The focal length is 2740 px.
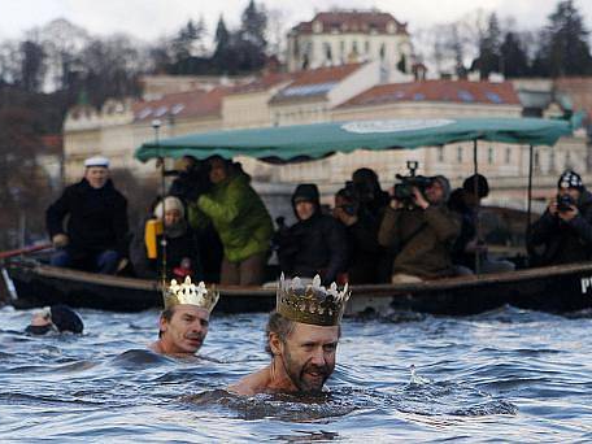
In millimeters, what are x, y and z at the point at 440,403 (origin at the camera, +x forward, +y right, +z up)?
(14344, 759, -950)

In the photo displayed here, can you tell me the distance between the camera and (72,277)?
26087mm

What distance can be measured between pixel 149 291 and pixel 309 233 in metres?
2.37

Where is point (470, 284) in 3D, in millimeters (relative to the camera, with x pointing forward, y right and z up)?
(24075, 1536, -554)

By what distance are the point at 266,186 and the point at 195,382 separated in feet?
152

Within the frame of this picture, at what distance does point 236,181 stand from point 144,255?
1.77 m

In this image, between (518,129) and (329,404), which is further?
(518,129)

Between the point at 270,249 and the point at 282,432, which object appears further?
the point at 270,249

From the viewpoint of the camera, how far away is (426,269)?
79.9 feet

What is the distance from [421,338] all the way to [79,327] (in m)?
3.11

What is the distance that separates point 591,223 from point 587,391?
8791mm

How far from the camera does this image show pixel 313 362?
12.5m

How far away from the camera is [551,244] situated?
2505 centimetres

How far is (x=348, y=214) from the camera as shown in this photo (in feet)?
79.0

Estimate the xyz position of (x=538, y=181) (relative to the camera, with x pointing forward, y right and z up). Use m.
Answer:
(77.59, 6.87, 1.16)

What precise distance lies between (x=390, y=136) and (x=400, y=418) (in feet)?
41.4

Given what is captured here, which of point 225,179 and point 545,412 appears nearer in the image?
point 545,412

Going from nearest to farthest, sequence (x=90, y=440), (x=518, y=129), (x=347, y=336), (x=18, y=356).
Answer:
(x=90, y=440)
(x=18, y=356)
(x=347, y=336)
(x=518, y=129)

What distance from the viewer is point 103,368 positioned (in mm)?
16164

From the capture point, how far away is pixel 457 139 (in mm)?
26061

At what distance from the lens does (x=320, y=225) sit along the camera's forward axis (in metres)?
23.5

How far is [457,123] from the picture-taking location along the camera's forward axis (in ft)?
86.5

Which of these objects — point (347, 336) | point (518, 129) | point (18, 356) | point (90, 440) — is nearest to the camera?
point (90, 440)
